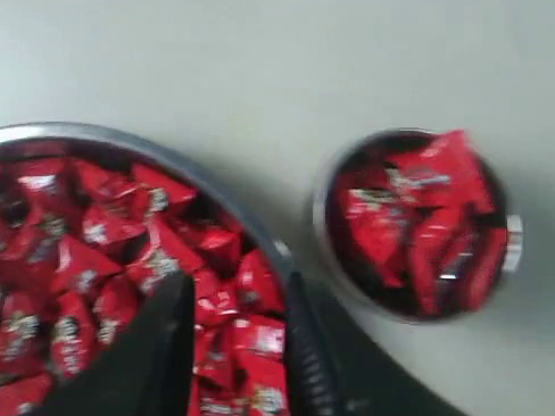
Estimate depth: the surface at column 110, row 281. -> From the viewpoint of this photo, the surface at column 110, row 281 is 26.2 centimeters away.
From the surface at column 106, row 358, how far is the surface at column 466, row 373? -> From the surface at column 106, row 358 to the surface at column 466, row 373 it is 22.6 centimeters.
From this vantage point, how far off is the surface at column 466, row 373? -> The surface at column 466, row 373 lies at roughly 27.2 centimeters from the camera.
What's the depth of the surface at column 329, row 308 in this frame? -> From where the picture was taken, the surface at column 329, row 308 is about 10.1 centimeters away.
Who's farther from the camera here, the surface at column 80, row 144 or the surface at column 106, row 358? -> Between the surface at column 106, row 358 and the surface at column 80, row 144, the one that lies farther from the camera is the surface at column 80, row 144.
